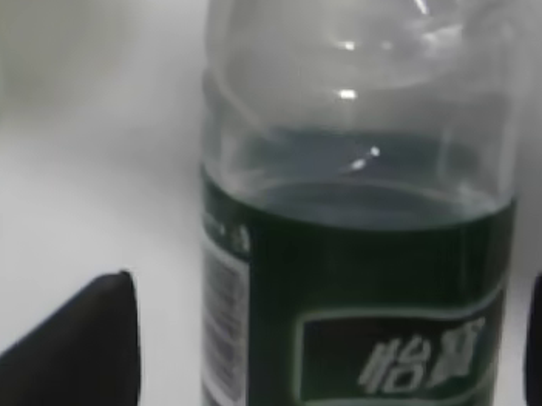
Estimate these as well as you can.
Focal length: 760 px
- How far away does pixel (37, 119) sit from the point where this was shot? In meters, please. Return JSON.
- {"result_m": 0.177}
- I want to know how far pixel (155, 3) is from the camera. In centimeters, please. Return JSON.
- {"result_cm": 16.4}
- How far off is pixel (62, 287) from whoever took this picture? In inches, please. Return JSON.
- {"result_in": 7.6}
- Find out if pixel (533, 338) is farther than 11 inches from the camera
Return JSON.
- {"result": false}
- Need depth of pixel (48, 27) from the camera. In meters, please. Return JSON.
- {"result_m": 0.168}
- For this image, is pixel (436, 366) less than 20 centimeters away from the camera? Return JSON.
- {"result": true}
